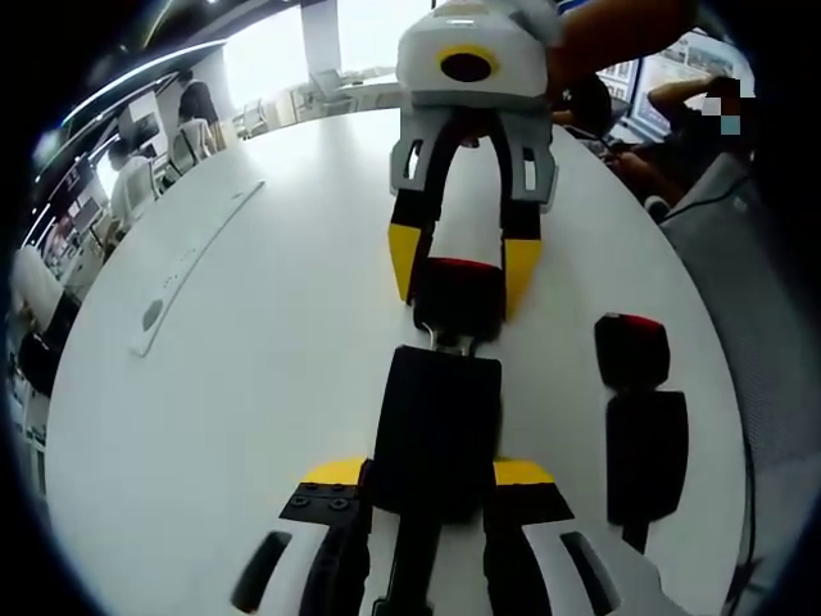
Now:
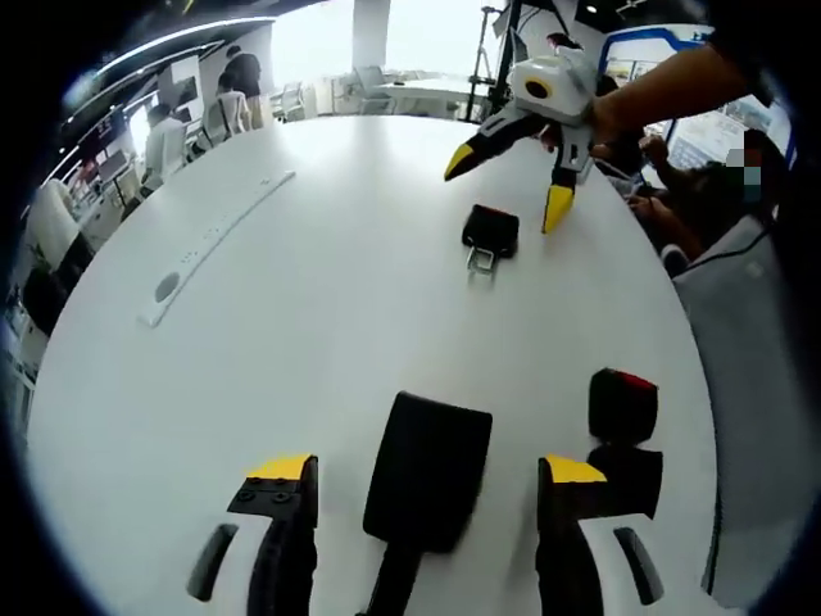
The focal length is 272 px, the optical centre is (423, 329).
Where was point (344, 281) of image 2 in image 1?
[326, 271]
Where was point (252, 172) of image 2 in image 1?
[223, 189]
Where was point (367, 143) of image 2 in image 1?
[334, 141]
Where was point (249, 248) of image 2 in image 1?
[229, 258]
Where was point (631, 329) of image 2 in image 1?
[626, 275]
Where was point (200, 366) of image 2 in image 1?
[194, 381]
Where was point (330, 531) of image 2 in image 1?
hidden
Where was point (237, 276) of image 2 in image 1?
[221, 287]
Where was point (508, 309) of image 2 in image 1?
hidden
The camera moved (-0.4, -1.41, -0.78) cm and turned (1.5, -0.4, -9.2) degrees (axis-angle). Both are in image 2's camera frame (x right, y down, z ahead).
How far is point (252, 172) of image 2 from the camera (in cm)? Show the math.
Same point in image 1: (223, 189)
Lens distortion: too large to triangulate
Depth ≈ 36.5 cm
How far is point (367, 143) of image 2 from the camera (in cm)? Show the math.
Same point in image 1: (334, 141)
Lens distortion: too large to triangulate
Depth ≈ 43.1 cm
